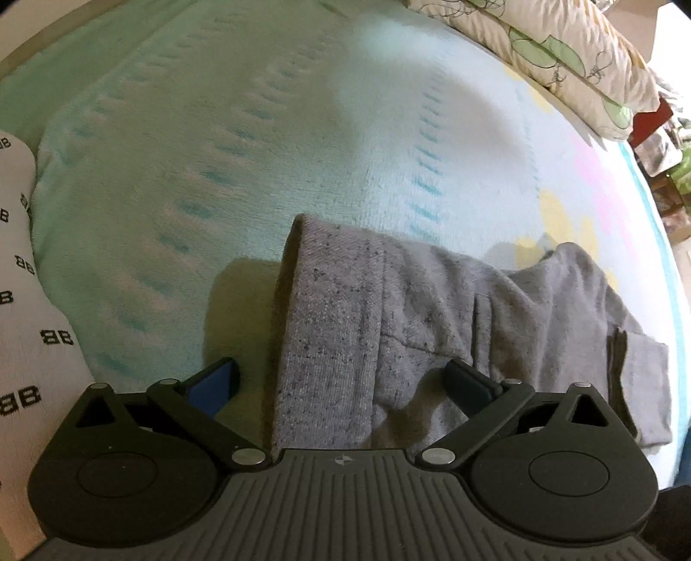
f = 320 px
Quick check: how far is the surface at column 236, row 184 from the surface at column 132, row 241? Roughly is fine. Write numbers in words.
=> Seven centimetres
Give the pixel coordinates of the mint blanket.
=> column 215, row 151
